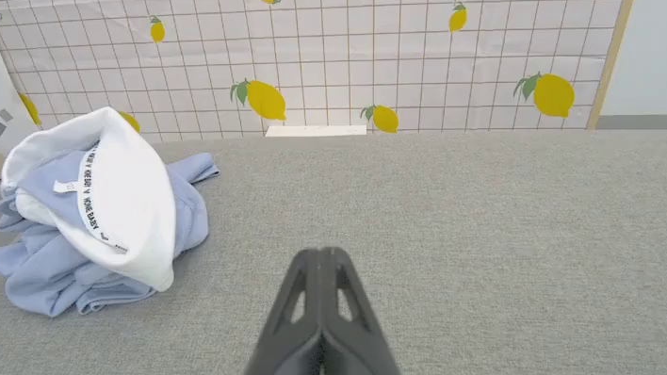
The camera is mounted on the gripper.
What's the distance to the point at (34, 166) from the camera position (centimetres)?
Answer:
Approximately 34.2 cm.
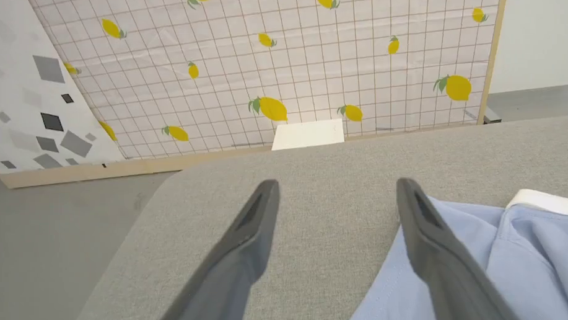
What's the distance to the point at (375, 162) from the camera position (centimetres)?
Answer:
Approximately 41.4 cm.
